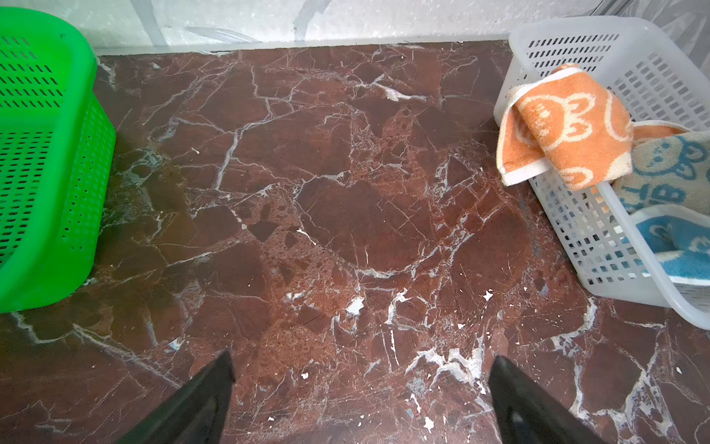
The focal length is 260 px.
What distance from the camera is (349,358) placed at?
0.27m

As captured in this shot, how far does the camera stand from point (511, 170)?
0.865ft

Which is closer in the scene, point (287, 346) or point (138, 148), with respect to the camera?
point (287, 346)

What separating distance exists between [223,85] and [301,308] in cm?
29.9

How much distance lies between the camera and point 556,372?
0.29 m

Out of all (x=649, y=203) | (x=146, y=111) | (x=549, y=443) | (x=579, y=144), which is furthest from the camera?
(x=146, y=111)

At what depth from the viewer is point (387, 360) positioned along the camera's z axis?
10.59 inches

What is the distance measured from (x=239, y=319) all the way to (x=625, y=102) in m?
0.61

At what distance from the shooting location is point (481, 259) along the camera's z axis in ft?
1.06

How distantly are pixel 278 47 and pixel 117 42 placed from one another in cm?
22.0

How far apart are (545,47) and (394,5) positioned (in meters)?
0.24

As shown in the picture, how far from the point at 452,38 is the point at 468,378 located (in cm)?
51.0

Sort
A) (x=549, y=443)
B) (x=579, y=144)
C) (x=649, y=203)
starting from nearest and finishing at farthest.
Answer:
1. (x=549, y=443)
2. (x=579, y=144)
3. (x=649, y=203)

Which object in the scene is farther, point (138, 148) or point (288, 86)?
point (288, 86)

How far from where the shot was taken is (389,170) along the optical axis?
350mm

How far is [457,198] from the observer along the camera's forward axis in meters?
0.35

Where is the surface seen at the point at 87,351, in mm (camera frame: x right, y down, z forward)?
(-240, 108, 241)

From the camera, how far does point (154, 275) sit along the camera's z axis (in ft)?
0.89

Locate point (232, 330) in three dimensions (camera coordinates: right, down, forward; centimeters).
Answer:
(-12.0, 9.9, 26.1)

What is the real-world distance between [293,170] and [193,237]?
0.13 meters

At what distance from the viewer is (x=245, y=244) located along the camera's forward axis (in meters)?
0.29

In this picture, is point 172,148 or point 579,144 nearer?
point 579,144

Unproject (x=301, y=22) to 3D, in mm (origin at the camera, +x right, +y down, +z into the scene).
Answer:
(-84, -294, 417)
